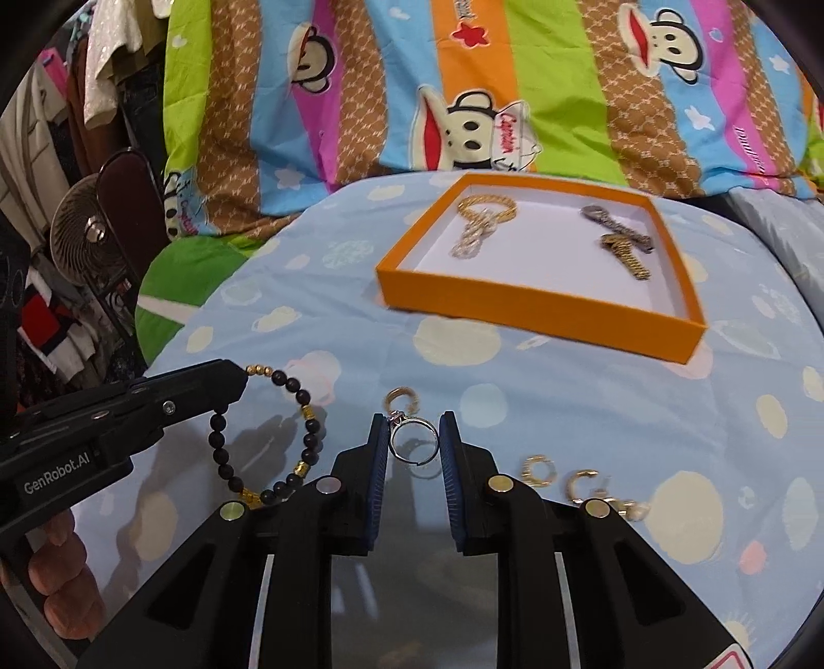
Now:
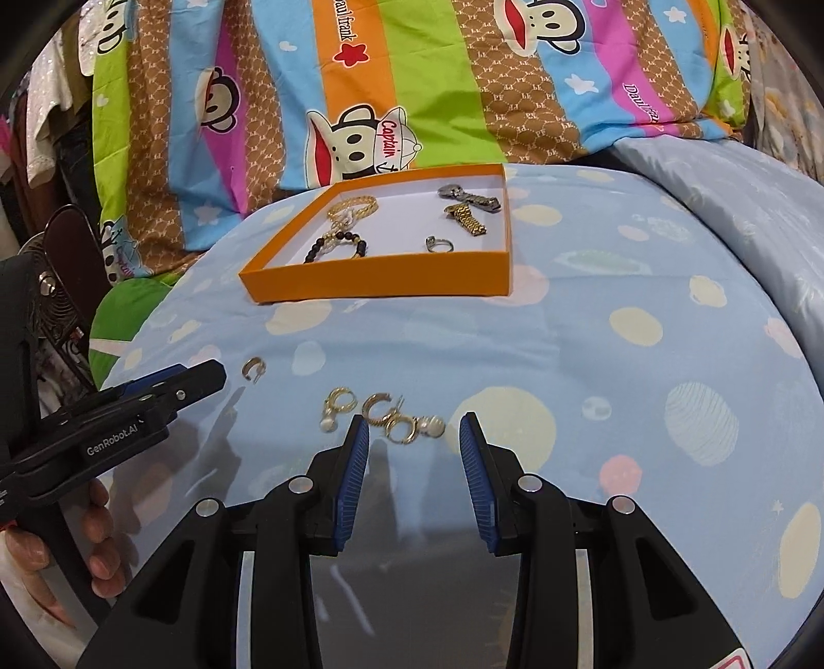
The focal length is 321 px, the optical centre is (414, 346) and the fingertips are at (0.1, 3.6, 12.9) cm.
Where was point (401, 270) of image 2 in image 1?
[586, 314]
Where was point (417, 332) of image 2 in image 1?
[615, 397]
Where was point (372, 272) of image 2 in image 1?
[550, 307]
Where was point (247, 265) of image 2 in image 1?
[384, 260]
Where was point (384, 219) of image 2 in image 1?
[529, 231]
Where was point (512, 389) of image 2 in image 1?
[698, 477]
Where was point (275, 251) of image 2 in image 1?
[411, 246]
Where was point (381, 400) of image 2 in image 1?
[583, 476]
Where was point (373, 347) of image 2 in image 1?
[565, 405]
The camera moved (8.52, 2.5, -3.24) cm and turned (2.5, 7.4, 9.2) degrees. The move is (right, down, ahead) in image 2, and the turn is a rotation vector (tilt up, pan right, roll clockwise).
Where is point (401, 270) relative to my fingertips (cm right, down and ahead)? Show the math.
In image 1: (586, 314)
Lens distortion: too large to triangulate
Depth ≈ 19.6 cm
Right of the camera = (x - centre x) * depth / focal length = (401 - 414) * 19.6 / 321 = -0.8 cm
Down from the camera = (y - centre y) * depth / focal length = (270 - 346) * 19.6 / 321 = -4.6 cm
From the fingertips = (right, down, depth) - fingertips = (-0.8, -4.6, 19.6) - (0.1, 3.6, 12.9) = (-0.9, -8.2, 6.7) cm
Between the fingers? no
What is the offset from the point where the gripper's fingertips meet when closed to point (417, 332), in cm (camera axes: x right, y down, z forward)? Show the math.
In image 1: (615, 397)
Lens distortion: too large to triangulate
Depth ≈ 18.7 cm
Right of the camera = (x - centre x) * depth / focal length = (417 - 414) * 18.7 / 321 = 0.2 cm
Down from the camera = (y - centre y) * depth / focal length = (332 - 346) * 18.7 / 321 = -0.8 cm
From the fingertips = (right, down, depth) - fingertips = (0.2, -0.8, 18.7) - (0.1, 3.6, 12.9) = (0.1, -4.4, 5.8) cm
Between the fingers? no
